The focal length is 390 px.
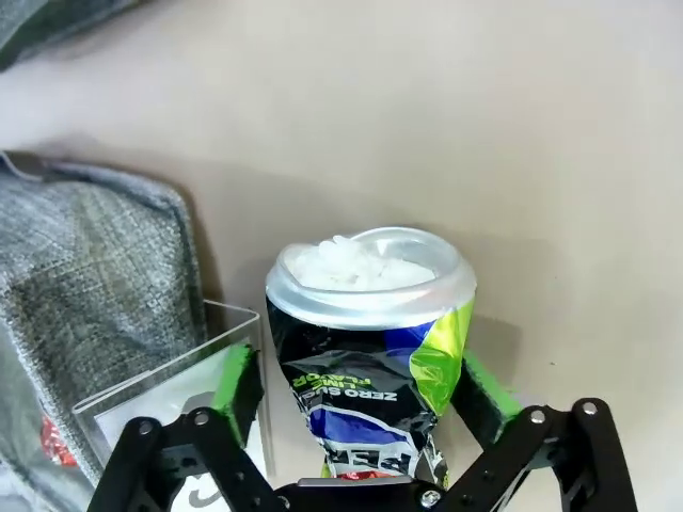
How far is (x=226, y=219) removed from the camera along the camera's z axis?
0.152m

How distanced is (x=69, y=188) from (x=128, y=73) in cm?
5.8

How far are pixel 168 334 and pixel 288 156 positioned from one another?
0.078 m

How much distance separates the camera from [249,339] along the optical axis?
0.164m

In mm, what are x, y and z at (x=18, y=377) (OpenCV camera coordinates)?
(-293, 103, 255)

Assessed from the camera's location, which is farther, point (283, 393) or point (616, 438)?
point (283, 393)

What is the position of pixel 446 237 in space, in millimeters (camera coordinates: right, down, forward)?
(36, -9, 129)

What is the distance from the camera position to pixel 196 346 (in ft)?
0.494

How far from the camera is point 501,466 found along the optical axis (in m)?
0.080

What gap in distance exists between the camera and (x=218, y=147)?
140 mm

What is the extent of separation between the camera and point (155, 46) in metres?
0.130

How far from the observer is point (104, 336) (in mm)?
111

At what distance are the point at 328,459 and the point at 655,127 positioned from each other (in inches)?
6.16

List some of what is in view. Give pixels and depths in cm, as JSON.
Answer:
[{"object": "dark crushed can", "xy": [368, 341], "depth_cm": 9.3}]

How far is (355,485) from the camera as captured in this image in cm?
8.2

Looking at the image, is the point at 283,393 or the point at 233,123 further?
the point at 283,393

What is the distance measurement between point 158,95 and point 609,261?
0.184 m
